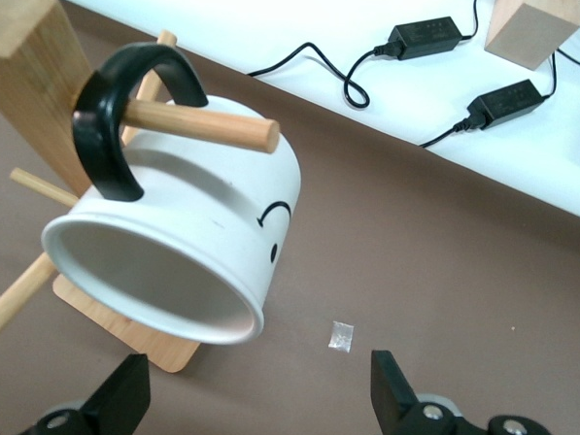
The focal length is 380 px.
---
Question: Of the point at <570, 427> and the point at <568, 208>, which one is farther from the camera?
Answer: point at <568, 208>

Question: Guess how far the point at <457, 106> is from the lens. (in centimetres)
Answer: 57.9

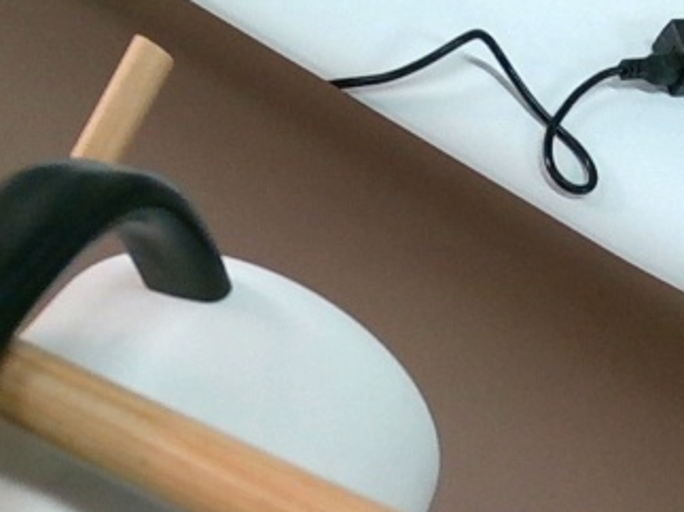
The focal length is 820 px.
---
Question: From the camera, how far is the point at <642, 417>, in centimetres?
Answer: 45.1

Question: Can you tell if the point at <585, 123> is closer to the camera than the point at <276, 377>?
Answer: no

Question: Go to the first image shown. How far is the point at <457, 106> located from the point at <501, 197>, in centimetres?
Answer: 16.0

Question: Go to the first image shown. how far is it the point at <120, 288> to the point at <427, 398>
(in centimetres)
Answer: 36.2

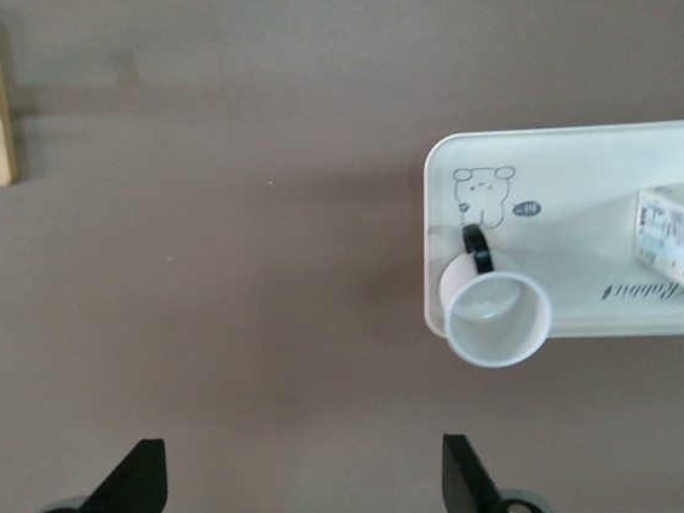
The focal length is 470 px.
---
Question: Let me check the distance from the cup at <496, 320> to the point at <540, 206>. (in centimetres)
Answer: 12.9

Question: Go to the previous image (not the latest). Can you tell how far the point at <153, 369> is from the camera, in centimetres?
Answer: 13.0

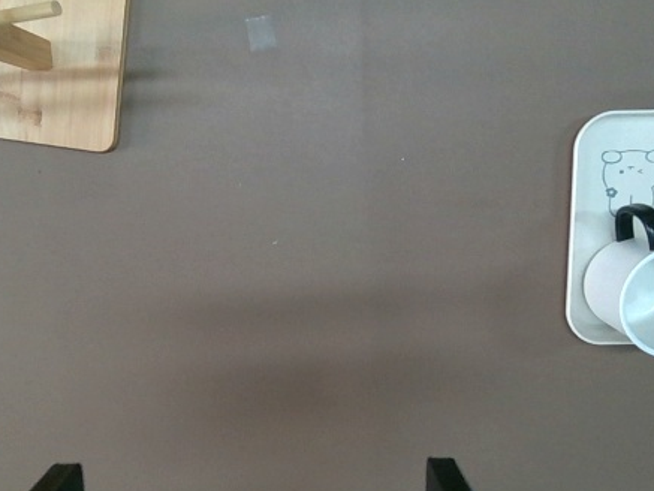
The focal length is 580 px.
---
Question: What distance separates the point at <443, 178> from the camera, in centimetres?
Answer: 55.2

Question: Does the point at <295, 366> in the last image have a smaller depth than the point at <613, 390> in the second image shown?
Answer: no

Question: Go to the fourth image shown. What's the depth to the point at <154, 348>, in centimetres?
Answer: 57.2

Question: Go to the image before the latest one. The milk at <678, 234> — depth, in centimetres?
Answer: 41.3

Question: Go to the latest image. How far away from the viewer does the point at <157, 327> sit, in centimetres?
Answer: 56.9

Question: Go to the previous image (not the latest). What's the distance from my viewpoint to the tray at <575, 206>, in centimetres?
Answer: 46.7

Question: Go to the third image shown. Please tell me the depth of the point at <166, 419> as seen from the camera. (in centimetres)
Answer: 58.6

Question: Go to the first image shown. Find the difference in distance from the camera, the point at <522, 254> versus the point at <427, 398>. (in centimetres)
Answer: 8.5

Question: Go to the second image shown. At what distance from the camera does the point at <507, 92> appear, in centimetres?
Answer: 54.6

